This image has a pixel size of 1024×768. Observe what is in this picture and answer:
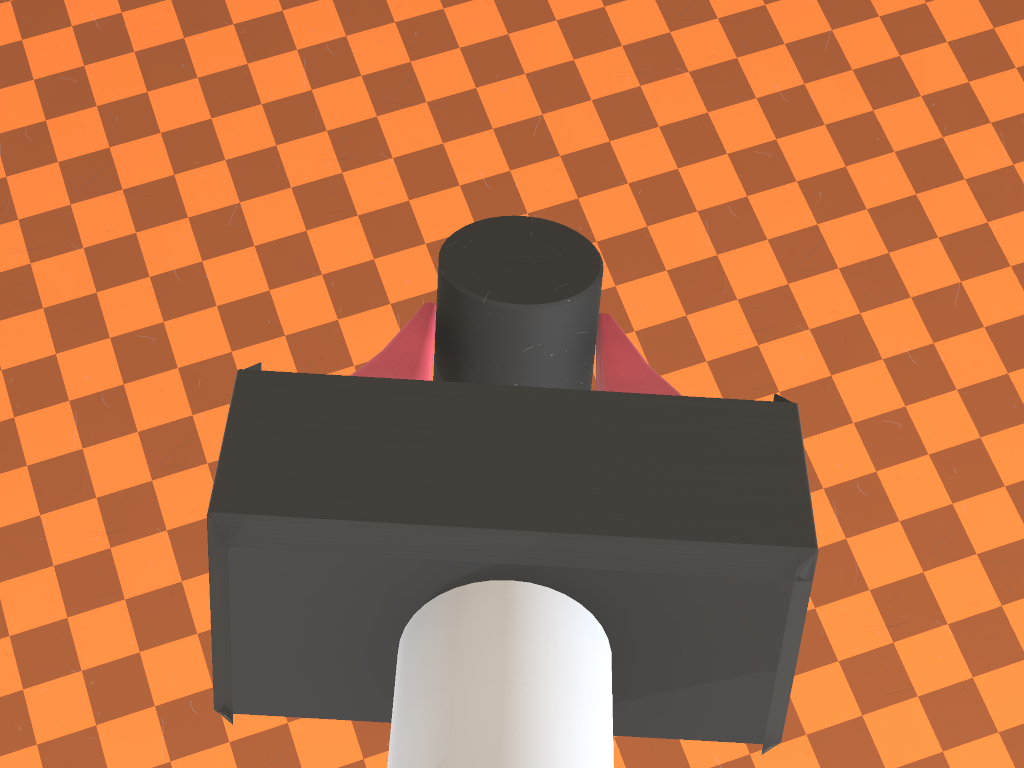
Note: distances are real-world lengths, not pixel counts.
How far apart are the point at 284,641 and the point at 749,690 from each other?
100 millimetres

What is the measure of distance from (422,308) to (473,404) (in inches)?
2.92

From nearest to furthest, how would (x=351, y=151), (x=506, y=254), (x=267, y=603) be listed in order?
1. (x=267, y=603)
2. (x=506, y=254)
3. (x=351, y=151)

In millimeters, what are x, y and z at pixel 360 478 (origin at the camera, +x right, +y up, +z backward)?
(-32, -20, -446)

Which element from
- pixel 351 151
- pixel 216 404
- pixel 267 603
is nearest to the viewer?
pixel 267 603

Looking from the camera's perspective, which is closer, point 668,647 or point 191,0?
point 668,647

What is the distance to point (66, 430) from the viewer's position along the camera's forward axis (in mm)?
1597

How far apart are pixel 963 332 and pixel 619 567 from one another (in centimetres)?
124.4

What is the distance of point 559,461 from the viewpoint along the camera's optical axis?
1.490 feet

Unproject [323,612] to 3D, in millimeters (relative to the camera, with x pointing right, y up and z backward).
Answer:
(-40, -48, -444)

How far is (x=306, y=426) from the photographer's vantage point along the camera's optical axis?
18.05 inches

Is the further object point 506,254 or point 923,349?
point 923,349

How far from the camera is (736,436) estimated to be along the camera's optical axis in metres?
0.465

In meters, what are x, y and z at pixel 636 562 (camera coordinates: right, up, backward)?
(0.026, -0.037, -0.435)

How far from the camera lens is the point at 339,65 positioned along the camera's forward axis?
1750 mm

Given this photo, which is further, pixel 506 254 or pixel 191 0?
pixel 191 0

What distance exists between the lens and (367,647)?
0.450 meters

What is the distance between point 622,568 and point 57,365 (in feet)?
4.086

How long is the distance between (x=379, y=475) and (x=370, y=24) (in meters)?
1.363

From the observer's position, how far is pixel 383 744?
1.484 metres

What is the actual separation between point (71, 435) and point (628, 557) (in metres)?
1.213

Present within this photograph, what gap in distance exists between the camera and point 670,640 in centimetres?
44.7

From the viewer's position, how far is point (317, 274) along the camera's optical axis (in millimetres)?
1658
